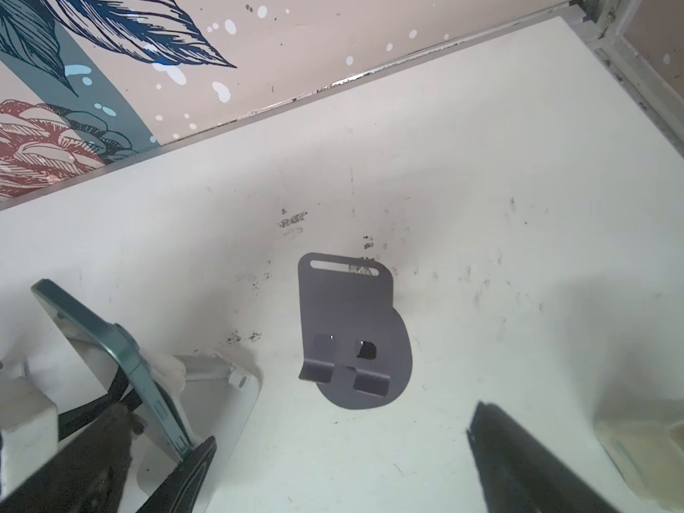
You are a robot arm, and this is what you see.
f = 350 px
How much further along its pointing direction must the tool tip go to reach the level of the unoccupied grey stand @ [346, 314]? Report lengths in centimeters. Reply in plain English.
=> About 11.1 centimeters along the axis.
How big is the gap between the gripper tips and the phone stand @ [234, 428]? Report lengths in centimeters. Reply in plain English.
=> The gap is 22.1 centimeters.
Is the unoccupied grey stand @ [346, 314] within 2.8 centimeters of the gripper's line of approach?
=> No.
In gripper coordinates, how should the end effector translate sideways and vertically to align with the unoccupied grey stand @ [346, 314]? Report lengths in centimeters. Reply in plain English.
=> Move the gripper 2.6 centimeters right and 5.8 centimeters down.
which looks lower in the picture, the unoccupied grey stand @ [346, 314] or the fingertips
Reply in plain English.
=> In the picture, the fingertips appear lower than the unoccupied grey stand @ [346, 314].
